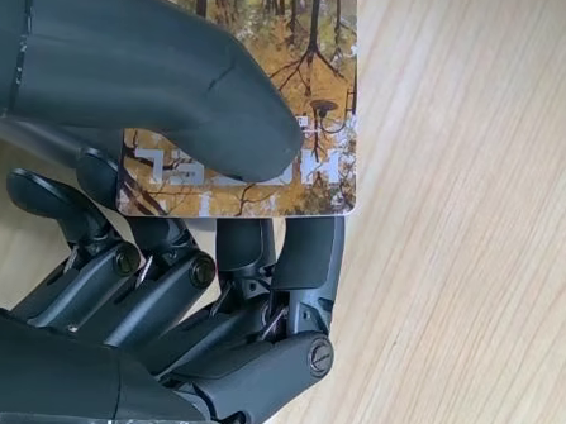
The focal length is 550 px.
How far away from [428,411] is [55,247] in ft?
0.61

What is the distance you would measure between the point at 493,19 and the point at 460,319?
0.455ft

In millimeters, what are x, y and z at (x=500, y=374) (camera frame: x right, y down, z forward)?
(110, 82, 271)

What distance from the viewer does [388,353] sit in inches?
9.77

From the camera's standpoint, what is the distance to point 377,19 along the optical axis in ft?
0.75

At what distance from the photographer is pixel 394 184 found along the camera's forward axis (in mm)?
240

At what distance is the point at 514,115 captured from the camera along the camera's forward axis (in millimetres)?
255

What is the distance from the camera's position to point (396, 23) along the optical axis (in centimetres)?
23.1

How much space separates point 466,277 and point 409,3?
0.415 feet

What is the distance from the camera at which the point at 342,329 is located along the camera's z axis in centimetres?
24.0

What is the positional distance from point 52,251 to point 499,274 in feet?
0.66

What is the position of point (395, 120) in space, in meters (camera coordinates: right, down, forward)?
(0.049, -0.039, 0.236)

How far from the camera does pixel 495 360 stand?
0.27 m

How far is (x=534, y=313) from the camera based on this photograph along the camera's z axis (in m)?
0.27

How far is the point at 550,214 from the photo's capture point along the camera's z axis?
0.881 feet

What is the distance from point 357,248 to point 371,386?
6.6 cm

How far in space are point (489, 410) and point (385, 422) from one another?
0.06 m

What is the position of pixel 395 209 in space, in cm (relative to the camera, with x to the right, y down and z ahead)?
(5.0, -0.1, 24.1)
